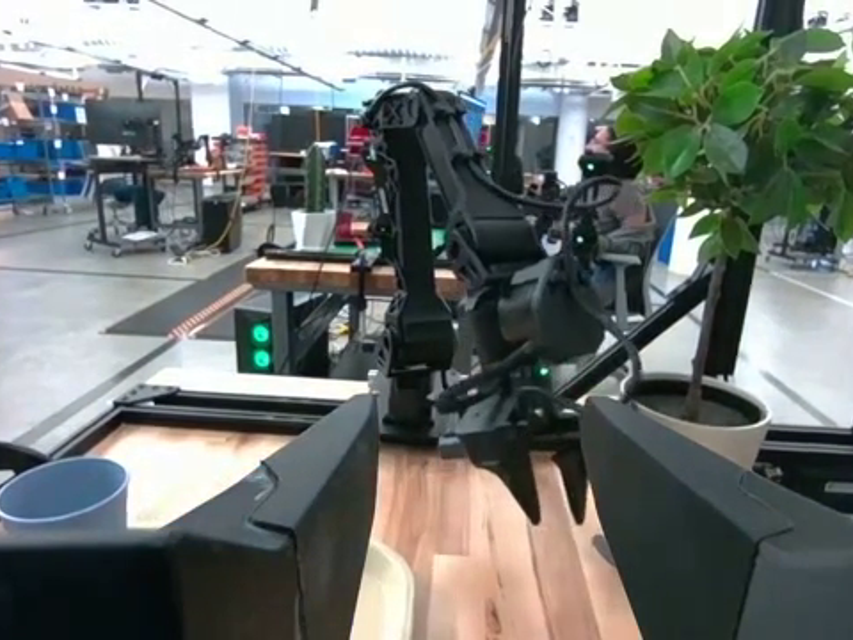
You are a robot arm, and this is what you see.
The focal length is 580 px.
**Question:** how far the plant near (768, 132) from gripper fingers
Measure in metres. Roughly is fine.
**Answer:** 0.42 metres

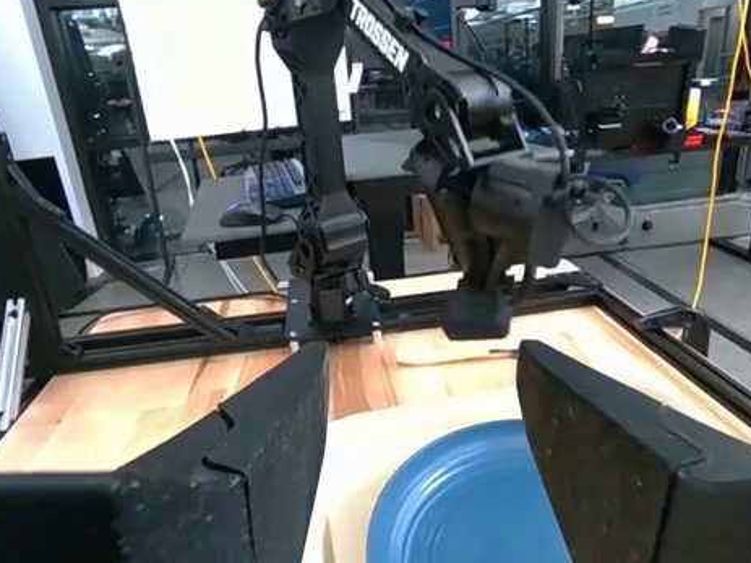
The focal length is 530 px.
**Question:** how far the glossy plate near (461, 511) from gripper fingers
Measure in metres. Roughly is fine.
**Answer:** 0.34 metres

